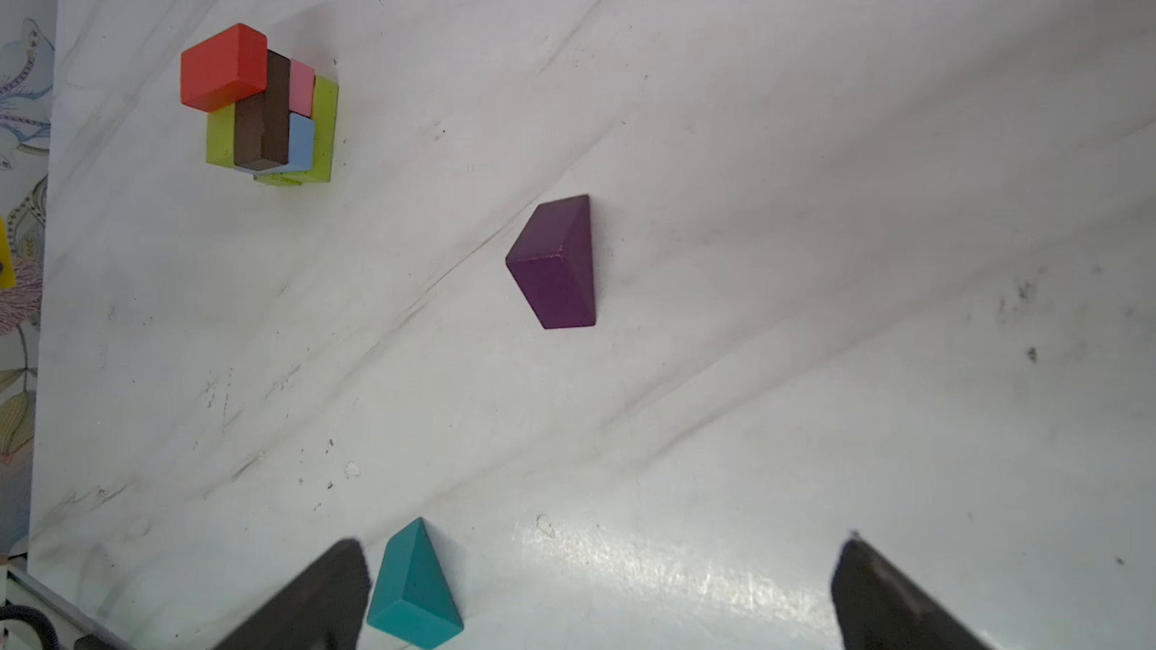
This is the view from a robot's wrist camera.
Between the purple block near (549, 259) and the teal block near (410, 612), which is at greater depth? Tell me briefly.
Farther: the teal block
